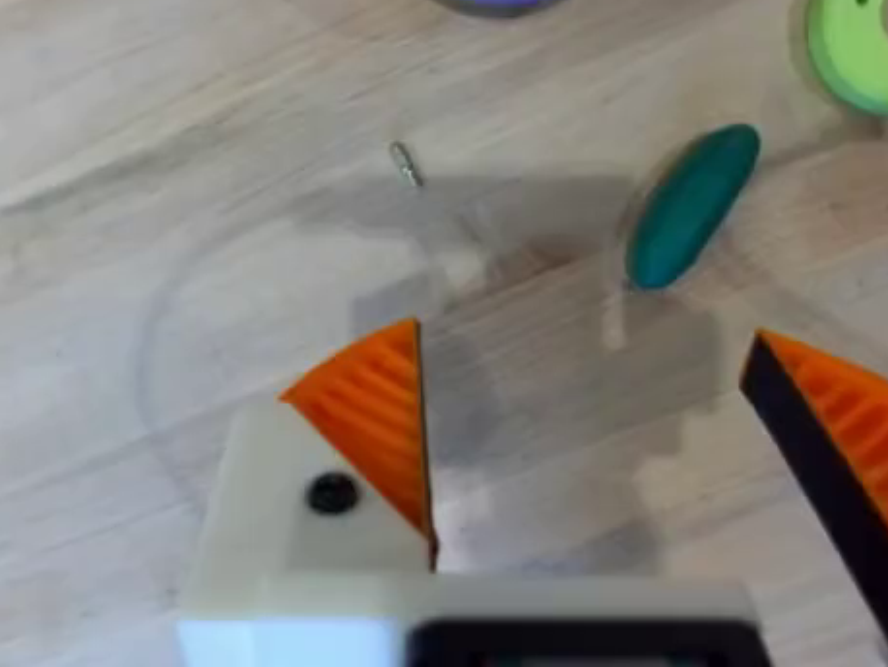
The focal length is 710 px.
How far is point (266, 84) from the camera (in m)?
0.362
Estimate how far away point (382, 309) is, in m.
0.368
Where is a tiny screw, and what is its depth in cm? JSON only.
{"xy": [404, 163], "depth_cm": 36.1}
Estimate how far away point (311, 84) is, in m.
0.361
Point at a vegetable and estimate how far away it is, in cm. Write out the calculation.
Location: (691, 204)
Edges: (632, 285), (743, 124)
Apparent span = √((743 − 632)² + (285 − 124)²) = 196 px
Actual span ≈ 9.0 cm
Depth = focal length × actual span ÷ apparent span = 710 × 9.0 ÷ 196 = 32.6 cm
